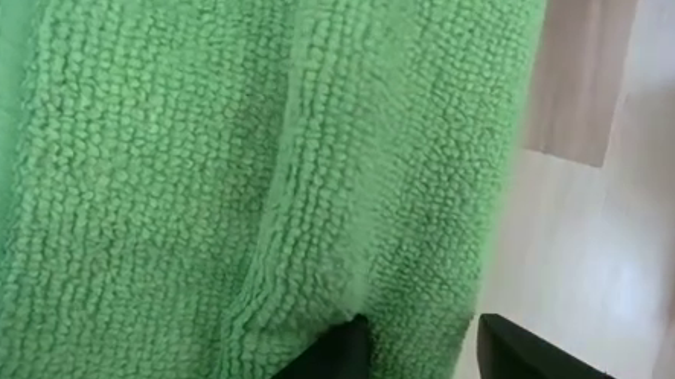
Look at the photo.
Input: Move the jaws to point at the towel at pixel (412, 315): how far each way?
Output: Left: 0.1 cm / up: 0.5 cm.
